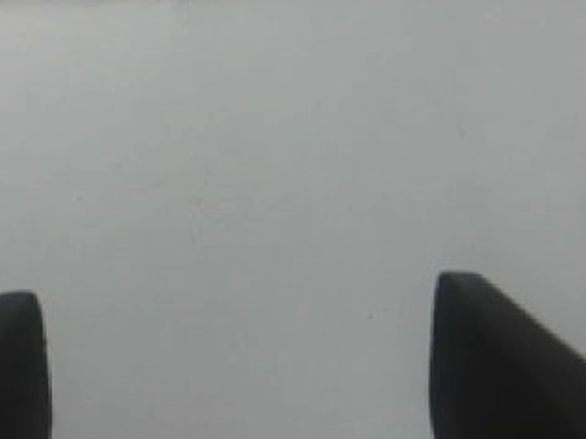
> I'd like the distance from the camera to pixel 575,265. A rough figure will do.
Around 41 cm.
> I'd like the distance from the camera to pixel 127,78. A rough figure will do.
Around 49 cm.
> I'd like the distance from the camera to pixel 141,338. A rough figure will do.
Around 41 cm.
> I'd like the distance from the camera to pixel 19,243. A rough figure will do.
Around 44 cm.
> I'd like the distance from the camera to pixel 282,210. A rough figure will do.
Around 44 cm.
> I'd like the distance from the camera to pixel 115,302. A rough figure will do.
Around 42 cm.
